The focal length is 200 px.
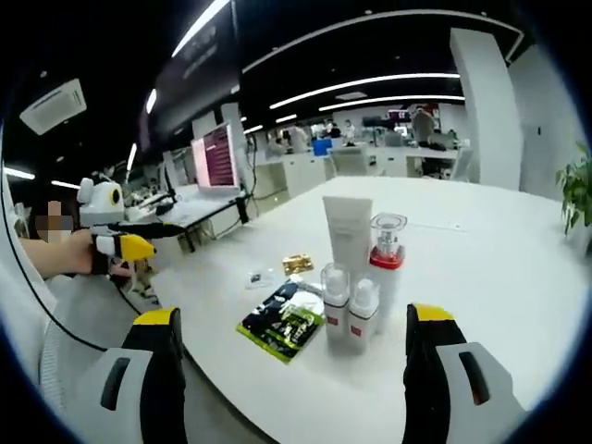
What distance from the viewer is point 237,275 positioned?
0.444 m

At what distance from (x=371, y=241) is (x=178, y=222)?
0.533 meters

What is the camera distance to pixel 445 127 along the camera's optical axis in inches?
143.06

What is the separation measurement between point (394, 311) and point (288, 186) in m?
3.040

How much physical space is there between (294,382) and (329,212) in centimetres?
22.4

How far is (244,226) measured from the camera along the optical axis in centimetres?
73.7

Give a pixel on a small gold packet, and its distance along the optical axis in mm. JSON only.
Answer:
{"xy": [297, 264], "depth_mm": 444}

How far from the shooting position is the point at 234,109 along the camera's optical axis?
166.82 inches

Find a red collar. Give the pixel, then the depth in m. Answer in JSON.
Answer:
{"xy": [386, 264], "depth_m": 0.189}

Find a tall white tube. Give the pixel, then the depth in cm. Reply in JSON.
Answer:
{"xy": [349, 236], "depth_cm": 22.3}

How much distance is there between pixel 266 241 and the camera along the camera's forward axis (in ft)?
1.904

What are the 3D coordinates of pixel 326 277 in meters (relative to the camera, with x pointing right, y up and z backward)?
(0.036, -0.060, -0.205)

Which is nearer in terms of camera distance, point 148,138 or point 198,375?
point 198,375

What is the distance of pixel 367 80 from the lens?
3.518 m

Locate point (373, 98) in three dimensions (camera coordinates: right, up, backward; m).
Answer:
(2.259, 3.499, -4.358)

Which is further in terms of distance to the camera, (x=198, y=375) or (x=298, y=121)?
(x=298, y=121)

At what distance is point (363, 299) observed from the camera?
17.8 cm

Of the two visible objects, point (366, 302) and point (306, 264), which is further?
point (306, 264)

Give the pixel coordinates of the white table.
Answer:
(481,250)

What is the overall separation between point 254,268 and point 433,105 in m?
6.009

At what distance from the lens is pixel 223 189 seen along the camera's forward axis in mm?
678
